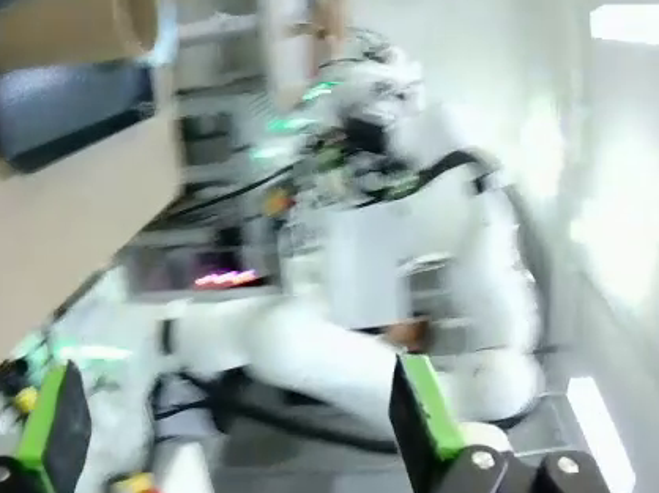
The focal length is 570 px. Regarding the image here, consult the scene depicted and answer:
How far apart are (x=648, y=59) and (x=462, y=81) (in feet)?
7.916

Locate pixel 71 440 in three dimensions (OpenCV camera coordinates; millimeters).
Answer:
(-60, 47, 122)

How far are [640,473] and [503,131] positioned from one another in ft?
10.333

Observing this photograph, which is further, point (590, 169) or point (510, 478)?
point (590, 169)

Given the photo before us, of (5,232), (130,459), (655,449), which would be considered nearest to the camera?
(5,232)

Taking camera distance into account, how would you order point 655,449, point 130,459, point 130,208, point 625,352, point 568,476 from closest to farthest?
1. point 568,476
2. point 130,208
3. point 130,459
4. point 655,449
5. point 625,352

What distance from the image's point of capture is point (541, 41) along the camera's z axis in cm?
392.0

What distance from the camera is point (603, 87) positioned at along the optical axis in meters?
2.999

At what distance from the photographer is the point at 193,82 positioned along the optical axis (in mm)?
3765

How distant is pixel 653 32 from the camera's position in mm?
2321

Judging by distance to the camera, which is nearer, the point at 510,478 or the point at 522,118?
the point at 510,478

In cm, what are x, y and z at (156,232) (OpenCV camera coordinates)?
(-74.4, -5.7, 239.5)

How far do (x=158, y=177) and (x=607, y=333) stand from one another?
3.063 metres

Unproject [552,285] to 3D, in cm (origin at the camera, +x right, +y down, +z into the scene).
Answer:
(169.4, 31.4, 412.8)

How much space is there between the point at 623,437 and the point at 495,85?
3.095m

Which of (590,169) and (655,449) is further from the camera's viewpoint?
(590,169)

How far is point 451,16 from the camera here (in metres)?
4.557

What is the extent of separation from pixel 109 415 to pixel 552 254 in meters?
3.820

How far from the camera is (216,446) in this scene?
3.754m

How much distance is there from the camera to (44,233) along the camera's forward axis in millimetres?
559

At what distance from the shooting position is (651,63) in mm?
2400

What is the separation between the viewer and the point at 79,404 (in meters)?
0.133

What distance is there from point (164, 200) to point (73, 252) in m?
0.297
